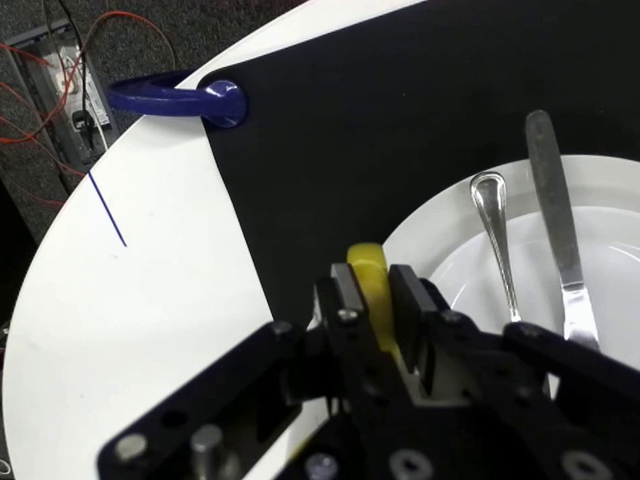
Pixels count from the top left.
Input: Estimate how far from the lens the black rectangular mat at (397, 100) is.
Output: Roughly 29.0 cm.
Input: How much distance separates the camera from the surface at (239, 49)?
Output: Roughly 29.2 cm.
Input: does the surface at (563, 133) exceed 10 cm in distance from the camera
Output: Yes.
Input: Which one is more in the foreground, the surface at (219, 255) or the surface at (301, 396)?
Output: The surface at (301, 396).
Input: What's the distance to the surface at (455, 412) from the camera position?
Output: Roughly 9.3 cm.
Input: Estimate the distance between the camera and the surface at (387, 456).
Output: Roughly 7.4 cm.
